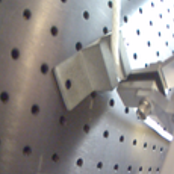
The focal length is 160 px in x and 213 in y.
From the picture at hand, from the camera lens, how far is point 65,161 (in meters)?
0.129

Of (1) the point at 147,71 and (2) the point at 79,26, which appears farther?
(2) the point at 79,26

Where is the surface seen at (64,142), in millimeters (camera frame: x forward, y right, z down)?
(128, -19, 35)

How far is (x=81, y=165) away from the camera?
0.139 m

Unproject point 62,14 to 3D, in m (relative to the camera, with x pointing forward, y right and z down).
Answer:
(0.126, -0.020, -0.045)

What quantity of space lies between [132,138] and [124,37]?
0.287ft

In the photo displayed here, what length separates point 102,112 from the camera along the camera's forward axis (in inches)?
5.94

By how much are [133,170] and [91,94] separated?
0.094 meters

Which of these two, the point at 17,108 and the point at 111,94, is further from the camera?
the point at 111,94

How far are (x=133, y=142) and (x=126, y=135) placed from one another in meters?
0.024

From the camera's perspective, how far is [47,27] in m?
0.119

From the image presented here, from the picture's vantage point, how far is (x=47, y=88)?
12.0 centimetres

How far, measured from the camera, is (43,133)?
0.118 metres

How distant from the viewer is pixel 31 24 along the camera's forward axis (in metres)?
0.111

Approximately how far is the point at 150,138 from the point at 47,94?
150mm

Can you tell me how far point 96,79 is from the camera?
0.429ft
